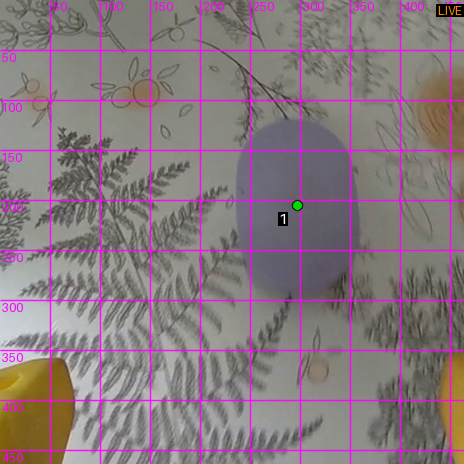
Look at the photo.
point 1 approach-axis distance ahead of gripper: 7.6 cm
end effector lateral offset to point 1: 1.5 cm right
